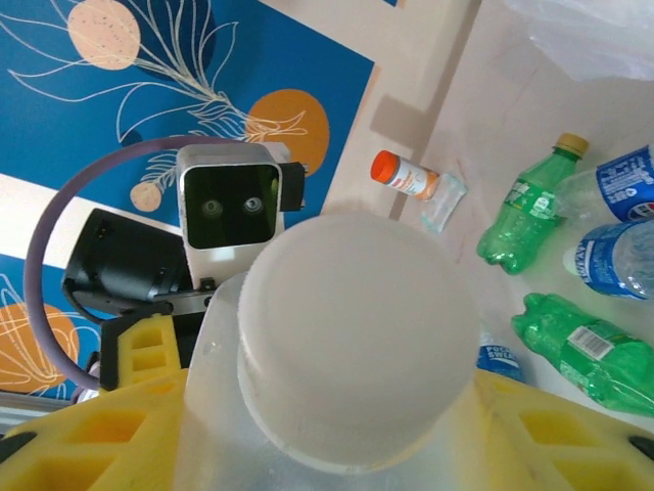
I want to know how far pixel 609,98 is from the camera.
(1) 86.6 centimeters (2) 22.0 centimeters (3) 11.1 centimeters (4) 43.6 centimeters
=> 4
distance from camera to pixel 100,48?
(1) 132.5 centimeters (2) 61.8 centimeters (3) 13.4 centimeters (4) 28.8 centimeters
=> 2
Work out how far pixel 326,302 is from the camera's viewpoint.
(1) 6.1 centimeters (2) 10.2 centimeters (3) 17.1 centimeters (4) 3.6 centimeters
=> 1
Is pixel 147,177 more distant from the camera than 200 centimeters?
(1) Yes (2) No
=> 2
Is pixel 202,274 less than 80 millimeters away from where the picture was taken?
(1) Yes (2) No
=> 2
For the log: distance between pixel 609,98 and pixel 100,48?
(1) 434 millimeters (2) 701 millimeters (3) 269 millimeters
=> 2
